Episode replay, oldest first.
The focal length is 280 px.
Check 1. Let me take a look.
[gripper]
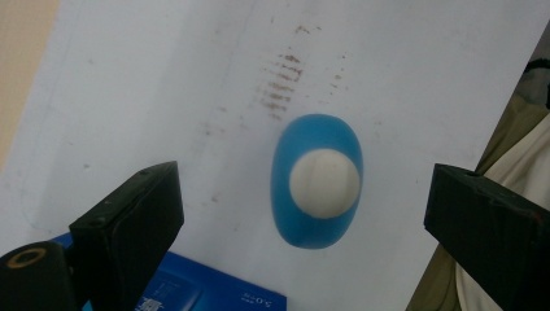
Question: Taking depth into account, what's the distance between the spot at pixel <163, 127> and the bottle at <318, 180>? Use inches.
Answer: approx. 9.8 inches

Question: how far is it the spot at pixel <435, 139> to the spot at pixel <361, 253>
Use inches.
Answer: approx. 6.1 inches

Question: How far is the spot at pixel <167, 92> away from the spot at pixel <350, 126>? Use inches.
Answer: approx. 8.2 inches

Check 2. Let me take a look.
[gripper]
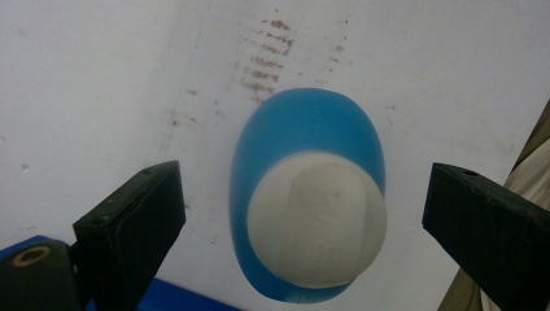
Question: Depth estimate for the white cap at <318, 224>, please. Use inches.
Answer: approx. 2.2 inches

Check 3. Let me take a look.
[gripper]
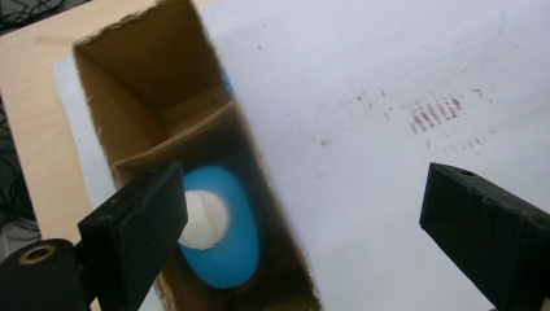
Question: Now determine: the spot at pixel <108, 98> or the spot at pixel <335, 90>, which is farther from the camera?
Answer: the spot at pixel <335, 90>

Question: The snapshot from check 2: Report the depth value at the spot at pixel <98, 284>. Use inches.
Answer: approx. 2.5 inches

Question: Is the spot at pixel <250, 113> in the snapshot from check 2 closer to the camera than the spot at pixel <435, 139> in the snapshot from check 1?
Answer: yes

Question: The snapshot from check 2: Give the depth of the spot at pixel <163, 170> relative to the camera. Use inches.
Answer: approx. 3.6 inches

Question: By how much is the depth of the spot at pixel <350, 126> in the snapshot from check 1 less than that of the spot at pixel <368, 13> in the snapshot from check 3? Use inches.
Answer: 2.6 inches

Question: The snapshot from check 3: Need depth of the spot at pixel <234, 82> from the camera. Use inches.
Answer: approx. 14.7 inches

